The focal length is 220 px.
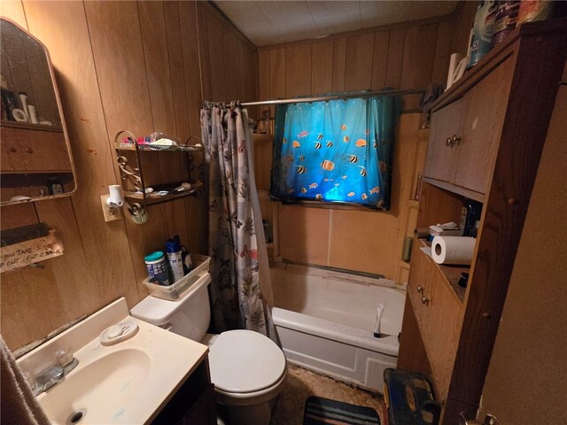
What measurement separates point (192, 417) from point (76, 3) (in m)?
1.48

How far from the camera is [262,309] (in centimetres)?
150

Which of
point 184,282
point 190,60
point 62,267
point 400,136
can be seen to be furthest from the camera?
point 400,136

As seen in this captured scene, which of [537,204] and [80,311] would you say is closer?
[537,204]

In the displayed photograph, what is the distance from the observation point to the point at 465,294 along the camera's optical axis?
525mm

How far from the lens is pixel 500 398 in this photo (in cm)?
47

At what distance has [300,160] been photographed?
77.4 inches

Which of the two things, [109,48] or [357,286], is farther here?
[357,286]

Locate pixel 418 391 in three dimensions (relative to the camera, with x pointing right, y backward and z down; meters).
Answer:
(0.64, -1.06, 0.85)

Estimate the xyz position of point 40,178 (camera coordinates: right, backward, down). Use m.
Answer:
(-0.76, -0.70, -0.11)

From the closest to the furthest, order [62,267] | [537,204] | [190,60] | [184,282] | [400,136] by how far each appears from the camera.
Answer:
[537,204] < [62,267] < [184,282] < [190,60] < [400,136]

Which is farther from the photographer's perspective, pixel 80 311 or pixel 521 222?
pixel 80 311

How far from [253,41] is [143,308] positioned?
6.81 feet

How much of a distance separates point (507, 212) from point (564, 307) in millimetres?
199

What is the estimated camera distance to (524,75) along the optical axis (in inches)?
16.0

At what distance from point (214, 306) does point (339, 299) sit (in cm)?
112

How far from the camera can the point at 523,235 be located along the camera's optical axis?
1.46ft

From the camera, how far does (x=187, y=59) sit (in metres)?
1.28

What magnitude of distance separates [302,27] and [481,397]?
2153mm

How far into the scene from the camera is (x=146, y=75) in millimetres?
1049

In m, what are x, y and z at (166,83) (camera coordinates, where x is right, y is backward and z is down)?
(-0.60, -1.15, -0.66)

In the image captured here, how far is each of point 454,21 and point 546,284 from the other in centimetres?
193

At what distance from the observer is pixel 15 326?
2.21ft
